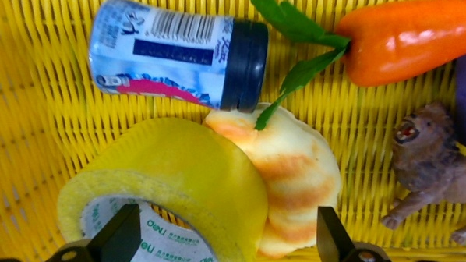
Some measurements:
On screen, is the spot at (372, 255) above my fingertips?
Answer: no
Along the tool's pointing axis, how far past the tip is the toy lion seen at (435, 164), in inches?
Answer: approx. 0.3 in
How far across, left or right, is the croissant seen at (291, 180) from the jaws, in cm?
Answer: right: 3.4 cm
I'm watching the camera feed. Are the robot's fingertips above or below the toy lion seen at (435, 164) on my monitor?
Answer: below
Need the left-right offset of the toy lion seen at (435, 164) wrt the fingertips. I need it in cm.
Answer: right: 11.6 cm
